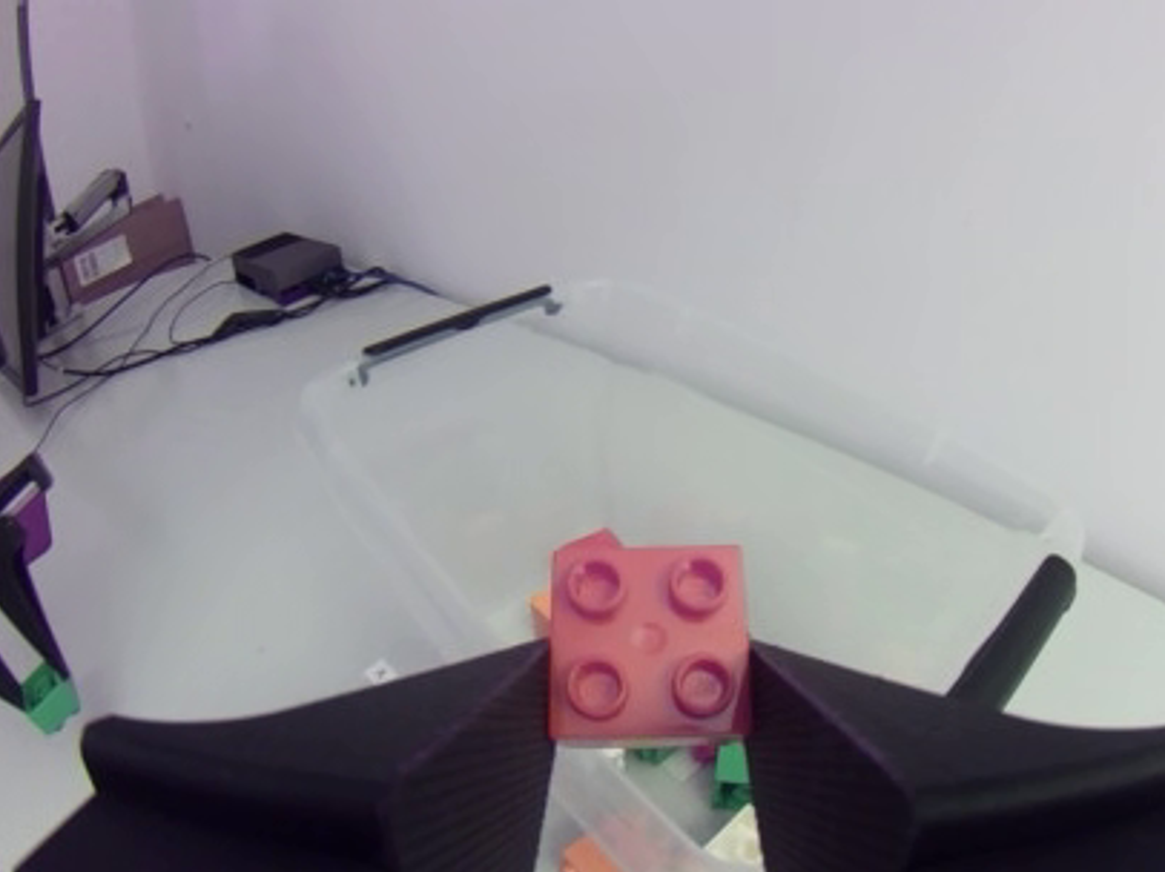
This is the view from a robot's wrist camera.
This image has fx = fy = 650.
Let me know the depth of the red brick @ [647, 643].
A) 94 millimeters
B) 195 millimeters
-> A
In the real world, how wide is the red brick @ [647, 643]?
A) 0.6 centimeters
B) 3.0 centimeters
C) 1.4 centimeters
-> B
